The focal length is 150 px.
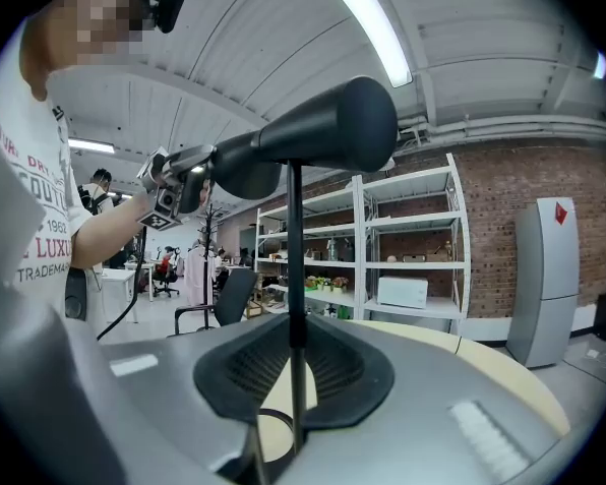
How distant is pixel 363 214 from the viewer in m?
1.532

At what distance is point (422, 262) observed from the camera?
1135 millimetres

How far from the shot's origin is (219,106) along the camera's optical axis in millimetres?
1254

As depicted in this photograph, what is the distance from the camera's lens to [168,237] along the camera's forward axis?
4596mm

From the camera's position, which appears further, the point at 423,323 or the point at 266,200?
the point at 266,200

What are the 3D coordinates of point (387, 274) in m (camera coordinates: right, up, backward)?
(1.121, -0.418, -1.874)

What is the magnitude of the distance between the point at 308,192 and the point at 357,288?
81.96 inches

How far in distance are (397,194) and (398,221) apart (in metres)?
0.652

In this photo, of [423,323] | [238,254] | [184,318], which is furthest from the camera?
[238,254]

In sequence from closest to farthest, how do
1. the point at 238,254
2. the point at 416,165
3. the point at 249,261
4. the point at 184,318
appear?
the point at 416,165 < the point at 184,318 < the point at 249,261 < the point at 238,254

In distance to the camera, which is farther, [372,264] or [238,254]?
[238,254]

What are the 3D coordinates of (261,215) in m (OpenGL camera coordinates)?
(-0.770, 0.515, -2.790)

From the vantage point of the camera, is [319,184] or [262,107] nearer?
[262,107]

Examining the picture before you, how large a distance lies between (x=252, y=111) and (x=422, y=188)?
2.271 meters

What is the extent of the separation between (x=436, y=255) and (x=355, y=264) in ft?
2.553

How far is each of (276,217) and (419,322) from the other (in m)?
2.745

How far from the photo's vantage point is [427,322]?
139.3 cm

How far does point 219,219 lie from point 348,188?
5803mm

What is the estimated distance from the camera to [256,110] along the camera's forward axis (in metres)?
1.545

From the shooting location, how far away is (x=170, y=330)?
1674 millimetres

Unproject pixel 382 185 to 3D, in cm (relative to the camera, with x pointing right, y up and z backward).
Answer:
(84.5, 59.8, -147.1)

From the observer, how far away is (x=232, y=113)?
54.79 inches

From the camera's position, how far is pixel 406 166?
5.919ft
